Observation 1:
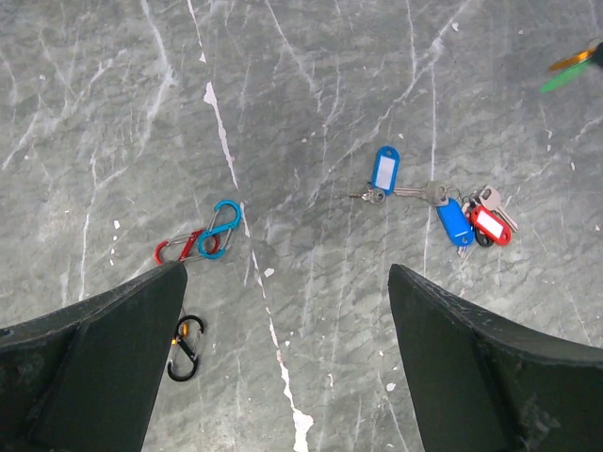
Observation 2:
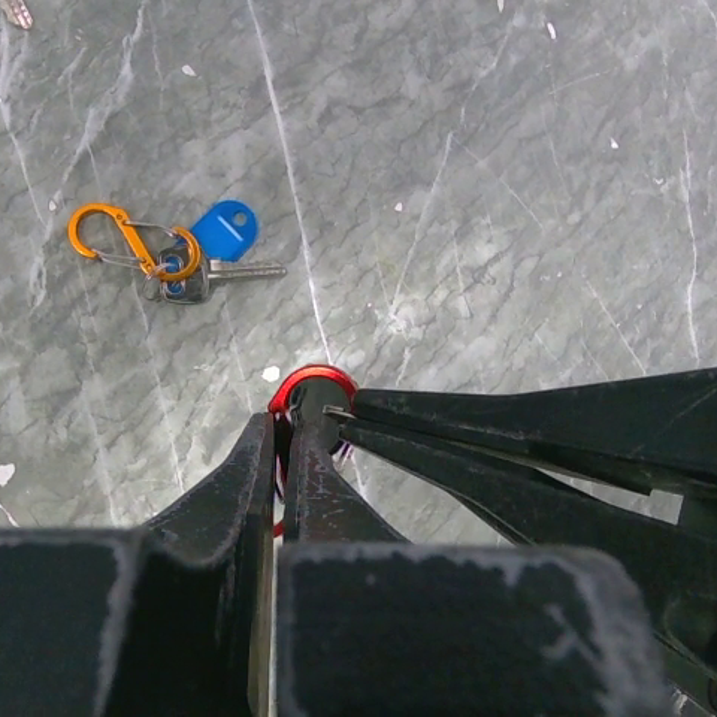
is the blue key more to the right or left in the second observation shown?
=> Left.
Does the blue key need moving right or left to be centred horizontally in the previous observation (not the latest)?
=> Left.
